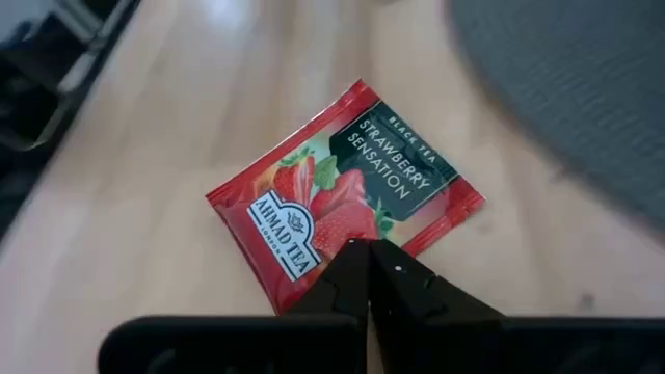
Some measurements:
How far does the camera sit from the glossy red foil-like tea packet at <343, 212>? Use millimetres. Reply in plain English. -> About 113 mm.
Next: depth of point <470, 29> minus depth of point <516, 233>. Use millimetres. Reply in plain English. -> 47 mm more distance.
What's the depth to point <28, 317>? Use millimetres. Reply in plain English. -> Its depth is about 136 mm.
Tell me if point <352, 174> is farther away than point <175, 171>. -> Nope
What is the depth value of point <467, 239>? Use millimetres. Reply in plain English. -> Somewhere near 103 mm.
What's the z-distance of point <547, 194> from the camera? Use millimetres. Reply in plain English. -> The depth is 105 mm.
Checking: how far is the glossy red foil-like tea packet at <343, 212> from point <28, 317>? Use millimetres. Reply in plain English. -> Best guess: 136 mm.
